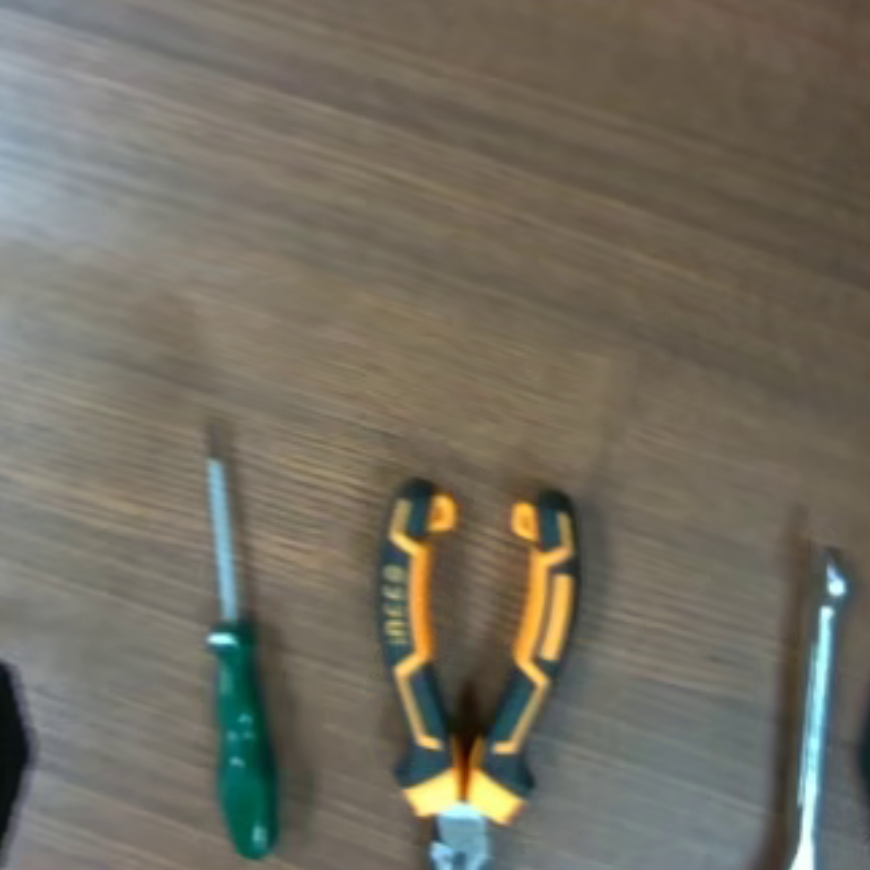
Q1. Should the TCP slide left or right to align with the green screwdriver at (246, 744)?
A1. Left!

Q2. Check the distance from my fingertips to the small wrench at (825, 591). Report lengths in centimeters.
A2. I estimate 23.3 cm.

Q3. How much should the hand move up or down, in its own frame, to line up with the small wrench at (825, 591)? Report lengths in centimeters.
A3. Go 10.9 cm down.

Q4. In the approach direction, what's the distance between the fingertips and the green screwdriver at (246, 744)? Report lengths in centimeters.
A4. 12.9 cm from the fingertips.

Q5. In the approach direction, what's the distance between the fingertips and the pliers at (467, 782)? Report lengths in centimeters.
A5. Still 12.8 cm.

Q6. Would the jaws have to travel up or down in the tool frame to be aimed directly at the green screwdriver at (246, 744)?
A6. It's down in the gripper's frame.

